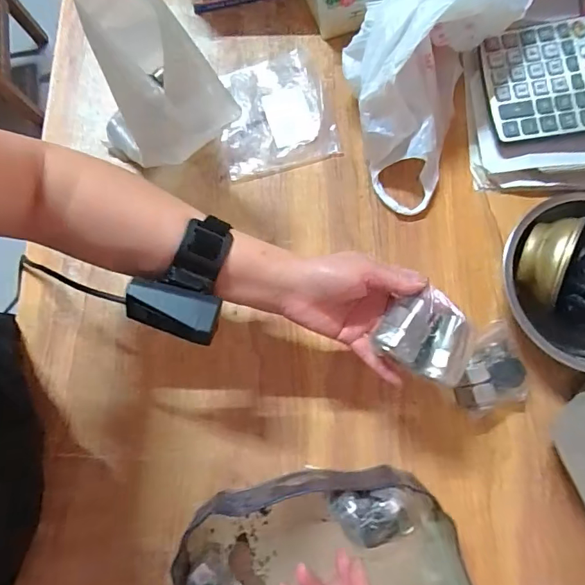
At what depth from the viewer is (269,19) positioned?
53.3cm

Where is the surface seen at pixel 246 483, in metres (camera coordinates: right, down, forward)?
(-0.046, 0.186, 0.451)

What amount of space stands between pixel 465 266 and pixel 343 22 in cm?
32.5

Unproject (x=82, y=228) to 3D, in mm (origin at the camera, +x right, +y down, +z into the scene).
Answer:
(-154, -48, 317)

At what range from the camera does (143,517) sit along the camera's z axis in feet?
1.47

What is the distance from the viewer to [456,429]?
1.515 ft

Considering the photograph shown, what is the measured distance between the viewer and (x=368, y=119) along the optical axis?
0.44m

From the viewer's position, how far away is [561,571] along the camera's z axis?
1.469 feet

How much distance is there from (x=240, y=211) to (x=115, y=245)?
0.629 ft

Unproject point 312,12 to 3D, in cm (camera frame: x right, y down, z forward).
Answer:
(2.4, -34.2, 51.0)

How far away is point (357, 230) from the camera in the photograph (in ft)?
1.62

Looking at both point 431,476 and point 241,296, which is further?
point 431,476

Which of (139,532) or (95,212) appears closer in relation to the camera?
(95,212)

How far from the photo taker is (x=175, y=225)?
331 millimetres

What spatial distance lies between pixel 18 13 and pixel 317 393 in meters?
1.52

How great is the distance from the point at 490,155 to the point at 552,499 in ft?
1.17

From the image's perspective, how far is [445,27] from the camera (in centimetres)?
46.7

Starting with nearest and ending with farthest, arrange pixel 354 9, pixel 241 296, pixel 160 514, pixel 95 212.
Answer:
pixel 95 212, pixel 241 296, pixel 160 514, pixel 354 9

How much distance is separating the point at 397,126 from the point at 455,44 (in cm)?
13.7

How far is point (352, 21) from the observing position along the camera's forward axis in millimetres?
506

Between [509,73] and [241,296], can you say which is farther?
[509,73]

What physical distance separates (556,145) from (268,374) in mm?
398

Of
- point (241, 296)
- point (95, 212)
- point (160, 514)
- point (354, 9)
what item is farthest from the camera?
point (354, 9)
